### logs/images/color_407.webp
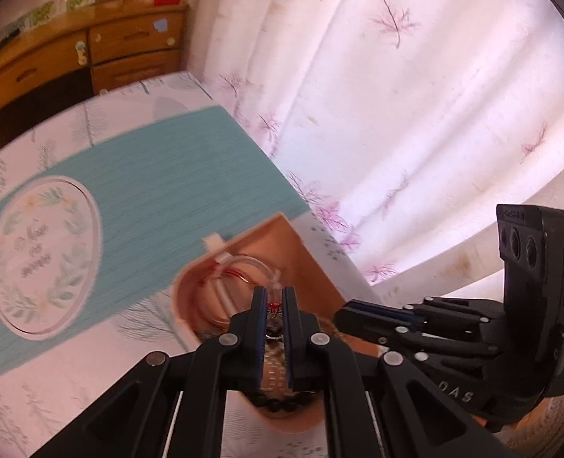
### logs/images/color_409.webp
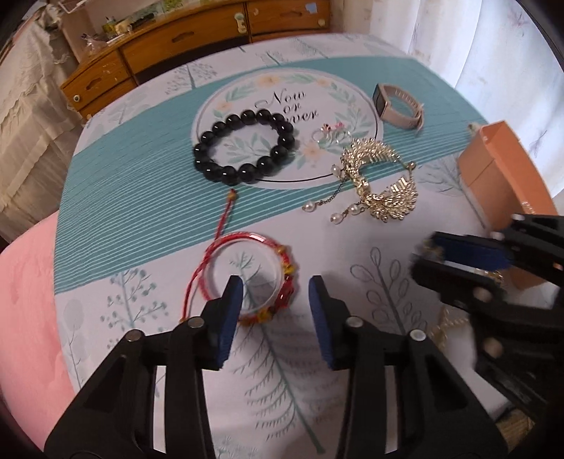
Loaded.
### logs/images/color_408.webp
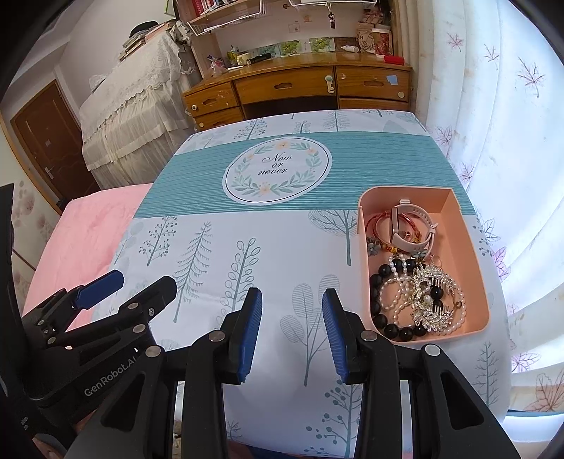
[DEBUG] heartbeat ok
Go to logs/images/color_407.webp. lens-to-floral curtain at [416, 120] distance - 0.269 m.
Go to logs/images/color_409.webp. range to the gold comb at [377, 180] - 0.162 m.
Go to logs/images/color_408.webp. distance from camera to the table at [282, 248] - 0.272 m.
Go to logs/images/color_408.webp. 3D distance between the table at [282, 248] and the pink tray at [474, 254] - 0.230 m.
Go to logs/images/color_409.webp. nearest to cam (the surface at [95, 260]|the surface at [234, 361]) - The surface at [234, 361].
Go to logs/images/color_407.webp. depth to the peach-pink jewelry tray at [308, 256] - 0.225 m.
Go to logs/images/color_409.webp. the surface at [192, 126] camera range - 0.209 m.
